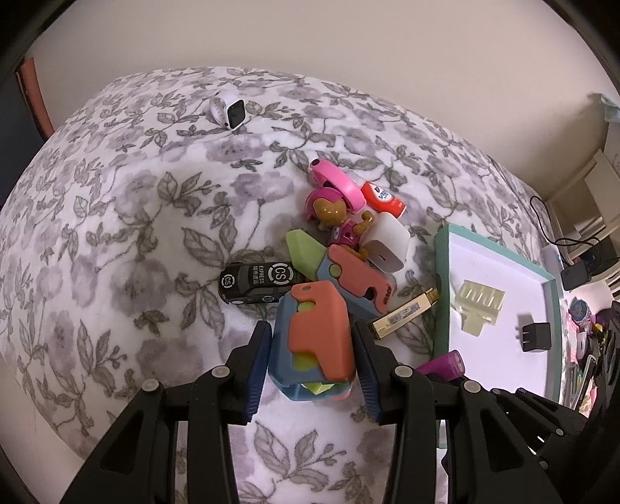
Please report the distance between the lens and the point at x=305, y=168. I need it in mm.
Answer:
264 mm
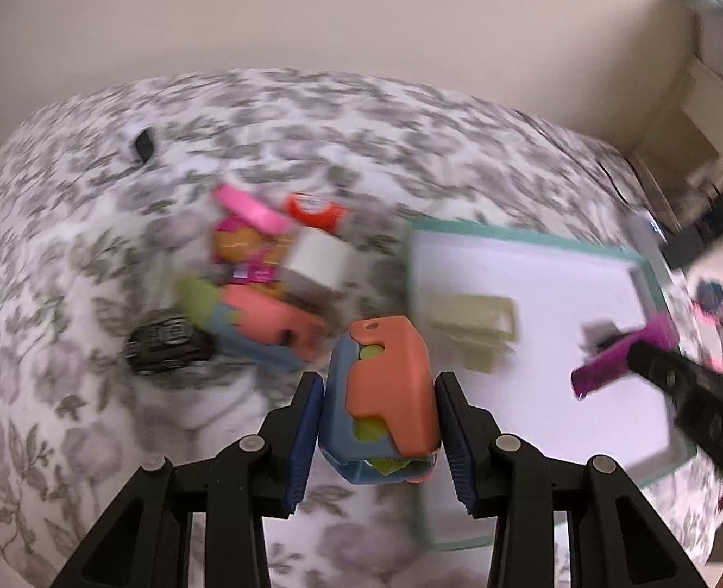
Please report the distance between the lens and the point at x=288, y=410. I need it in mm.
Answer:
95 mm
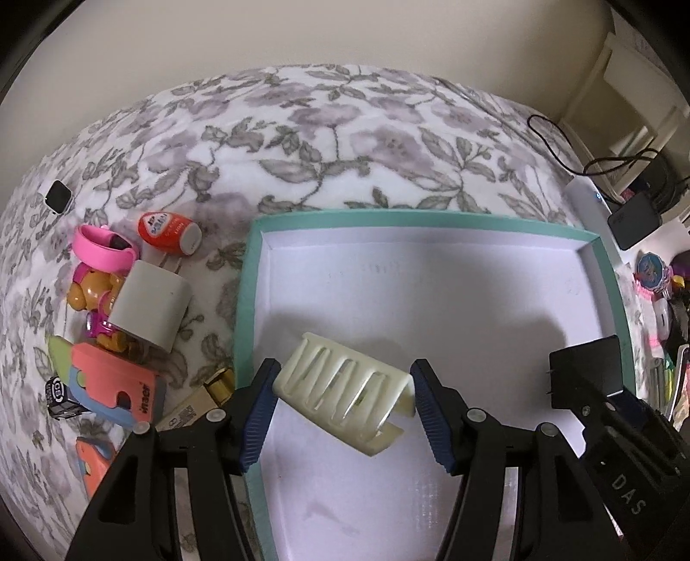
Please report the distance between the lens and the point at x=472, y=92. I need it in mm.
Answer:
273 mm
